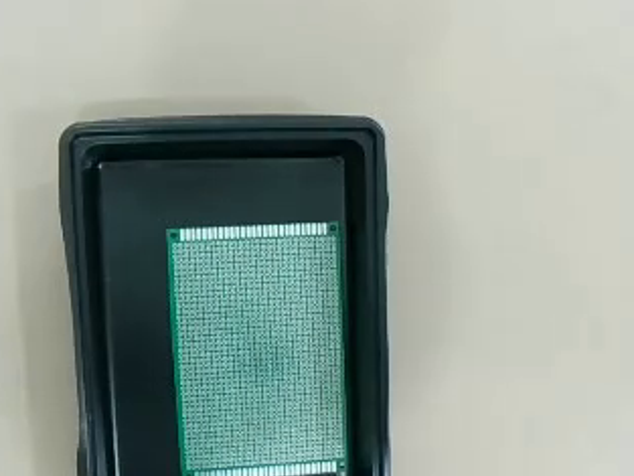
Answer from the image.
Q1. Tell me the distance from the viewpoint to pixel <537, 280>. Reply in plain English.
A1. From the look of it, pixel <537, 280> is 36.6 cm from the camera.

Q2. Tell me the distance from the viewpoint to pixel <37, 225>. Reply in plain English.
A2. From the look of it, pixel <37, 225> is 31.8 cm from the camera.

Q3. Tell me the distance from the viewpoint to pixel <114, 231>. Reply in plain English.
A3. From the look of it, pixel <114, 231> is 32.2 cm from the camera.

Q4. Tell me the distance from the viewpoint to pixel <45, 238>. Reply in plain English.
A4. From the look of it, pixel <45, 238> is 31.9 cm from the camera.

